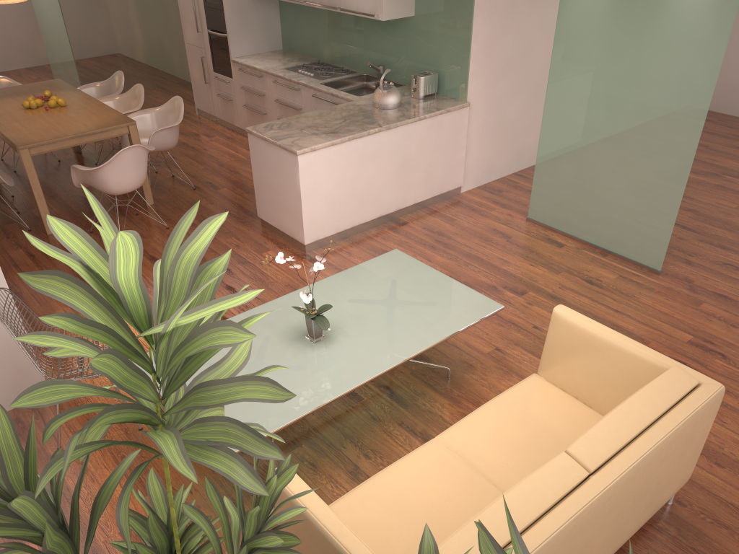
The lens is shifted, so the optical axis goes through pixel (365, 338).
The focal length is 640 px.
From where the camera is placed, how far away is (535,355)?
13.8 ft

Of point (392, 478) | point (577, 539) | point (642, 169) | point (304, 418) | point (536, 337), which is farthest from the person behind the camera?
point (642, 169)

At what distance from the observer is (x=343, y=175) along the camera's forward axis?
527cm

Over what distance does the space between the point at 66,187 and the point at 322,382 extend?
4896 mm

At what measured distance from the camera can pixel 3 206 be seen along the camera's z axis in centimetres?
627

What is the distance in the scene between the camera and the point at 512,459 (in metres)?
2.91

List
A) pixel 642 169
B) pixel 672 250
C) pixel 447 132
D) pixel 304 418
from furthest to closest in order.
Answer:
1. pixel 447 132
2. pixel 672 250
3. pixel 642 169
4. pixel 304 418

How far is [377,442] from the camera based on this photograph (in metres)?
3.59

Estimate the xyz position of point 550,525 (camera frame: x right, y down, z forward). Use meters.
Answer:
(0.63, 0.63, 2.15)

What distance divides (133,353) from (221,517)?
0.52 m

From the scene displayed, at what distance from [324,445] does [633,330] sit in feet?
7.75

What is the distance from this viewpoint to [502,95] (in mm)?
6137

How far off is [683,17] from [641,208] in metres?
1.34

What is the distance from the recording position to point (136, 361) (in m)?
1.44

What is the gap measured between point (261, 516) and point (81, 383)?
568 millimetres

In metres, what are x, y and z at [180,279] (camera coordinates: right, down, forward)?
(-0.42, -0.14, 1.46)

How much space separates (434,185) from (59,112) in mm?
3614

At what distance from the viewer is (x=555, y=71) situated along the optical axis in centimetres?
507

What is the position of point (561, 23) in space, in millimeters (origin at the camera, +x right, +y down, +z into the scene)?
(1505, -2417, 4878)

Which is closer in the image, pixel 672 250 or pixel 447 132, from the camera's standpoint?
pixel 672 250

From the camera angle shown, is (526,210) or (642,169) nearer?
(642,169)

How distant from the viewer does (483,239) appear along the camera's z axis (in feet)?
18.3

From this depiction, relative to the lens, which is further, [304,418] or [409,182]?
[409,182]
